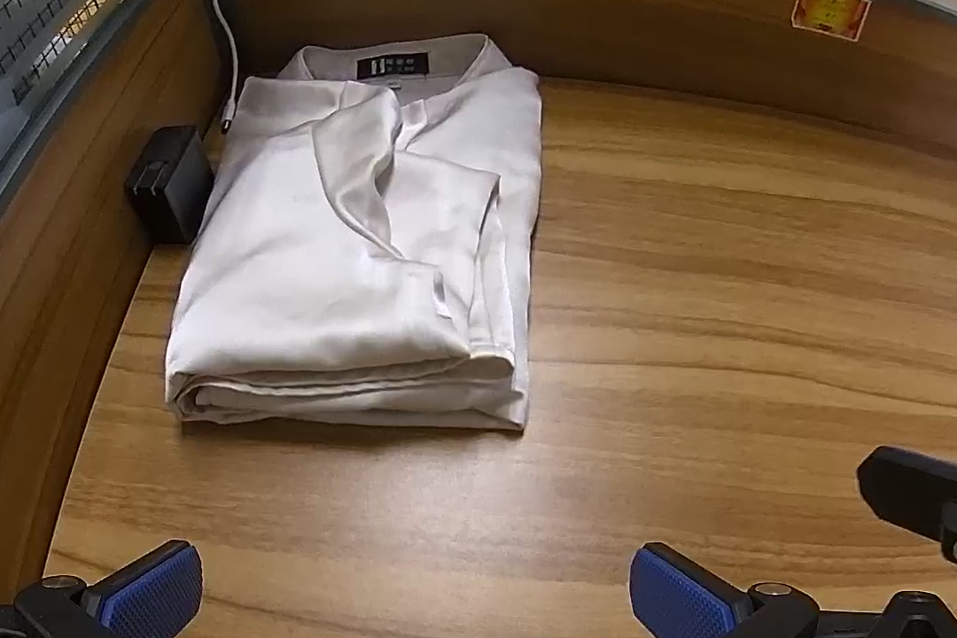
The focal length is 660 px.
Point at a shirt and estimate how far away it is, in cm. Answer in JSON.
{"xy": [357, 264], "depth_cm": 29.1}
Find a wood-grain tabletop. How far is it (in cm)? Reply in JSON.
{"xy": [736, 336], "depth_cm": 32.8}
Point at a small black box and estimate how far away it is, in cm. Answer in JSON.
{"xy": [170, 184], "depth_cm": 34.0}
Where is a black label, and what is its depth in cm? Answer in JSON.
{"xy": [393, 65], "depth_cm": 39.8}
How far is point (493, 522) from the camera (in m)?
0.28
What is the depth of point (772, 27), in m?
0.36
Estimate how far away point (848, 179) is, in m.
0.39
